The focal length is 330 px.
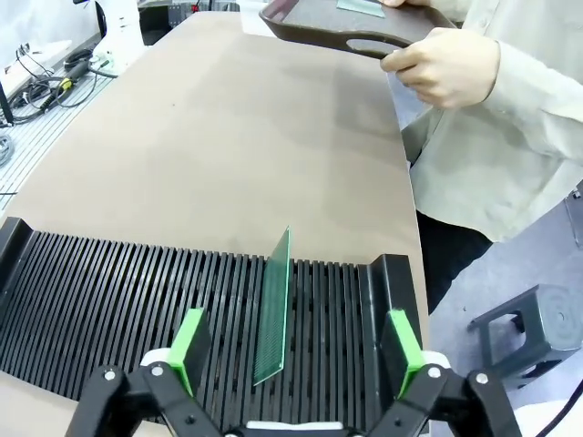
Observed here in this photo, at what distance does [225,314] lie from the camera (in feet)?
0.991

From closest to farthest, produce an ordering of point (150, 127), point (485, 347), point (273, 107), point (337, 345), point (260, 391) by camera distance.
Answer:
1. point (260, 391)
2. point (337, 345)
3. point (150, 127)
4. point (273, 107)
5. point (485, 347)

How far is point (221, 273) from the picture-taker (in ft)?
1.062

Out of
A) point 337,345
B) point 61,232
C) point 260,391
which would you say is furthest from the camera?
point 61,232

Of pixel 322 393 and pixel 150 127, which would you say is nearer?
pixel 322 393

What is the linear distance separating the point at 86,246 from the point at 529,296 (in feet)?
4.205

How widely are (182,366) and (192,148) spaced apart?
0.415 meters

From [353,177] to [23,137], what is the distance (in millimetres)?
896

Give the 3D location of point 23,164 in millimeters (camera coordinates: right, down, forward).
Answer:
(-670, -156, 609)

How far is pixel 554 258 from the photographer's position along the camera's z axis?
151.2 centimetres

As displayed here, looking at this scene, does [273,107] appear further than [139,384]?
Yes

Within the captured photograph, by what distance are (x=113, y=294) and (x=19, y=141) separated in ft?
2.469

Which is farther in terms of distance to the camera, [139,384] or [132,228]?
[132,228]

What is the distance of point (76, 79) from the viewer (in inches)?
32.54

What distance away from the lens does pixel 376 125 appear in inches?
21.50

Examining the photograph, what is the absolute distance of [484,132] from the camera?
423mm

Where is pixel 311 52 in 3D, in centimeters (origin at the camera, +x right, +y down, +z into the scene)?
(5.3, -42.8, 72.1)

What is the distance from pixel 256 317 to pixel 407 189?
0.289m

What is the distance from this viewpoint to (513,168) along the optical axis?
1.373 feet

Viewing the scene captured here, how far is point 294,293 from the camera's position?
0.322 metres

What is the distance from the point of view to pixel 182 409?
0.248 feet

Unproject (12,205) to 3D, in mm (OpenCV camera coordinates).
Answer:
(-425, -32, 366)

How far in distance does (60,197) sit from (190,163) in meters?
0.203
